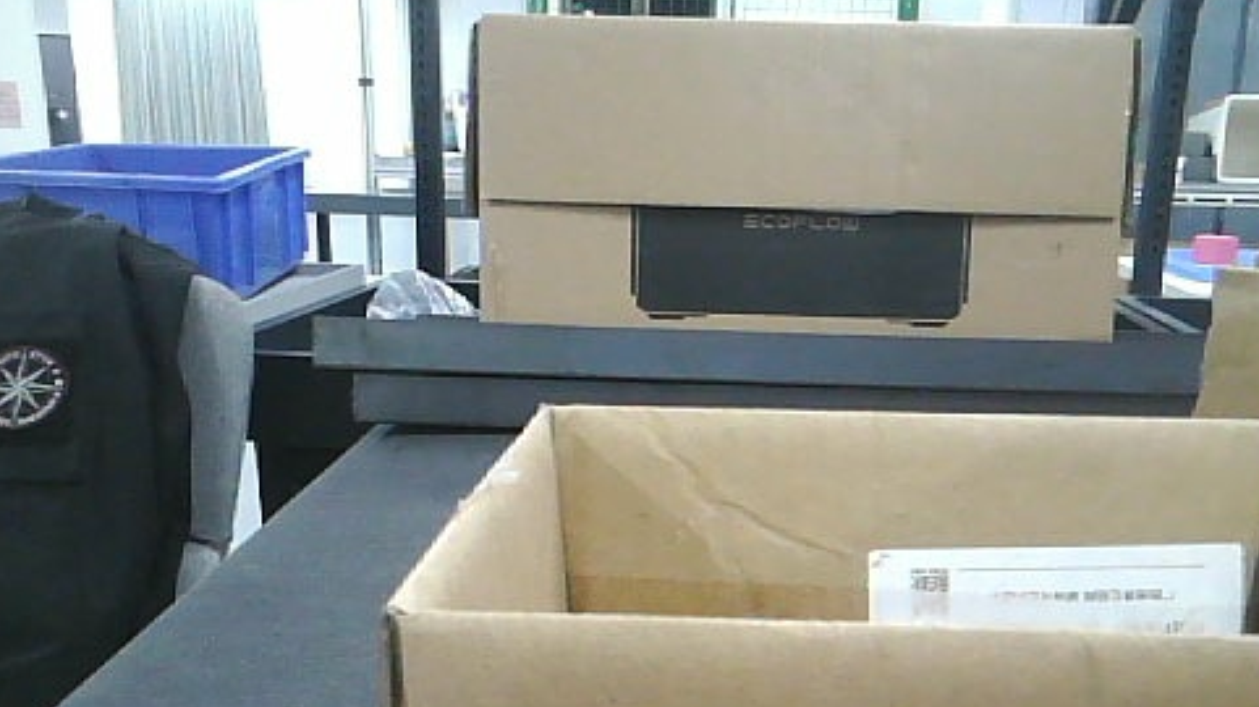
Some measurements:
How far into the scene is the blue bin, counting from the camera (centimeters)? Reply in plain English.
The distance between the lens and the blue bin is 141.1 centimetres.

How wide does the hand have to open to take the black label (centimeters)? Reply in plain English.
The real-world width of the black label is close to 7.9 centimetres.

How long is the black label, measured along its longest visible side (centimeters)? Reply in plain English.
Physically, the black label is about 25.6 centimetres in length.

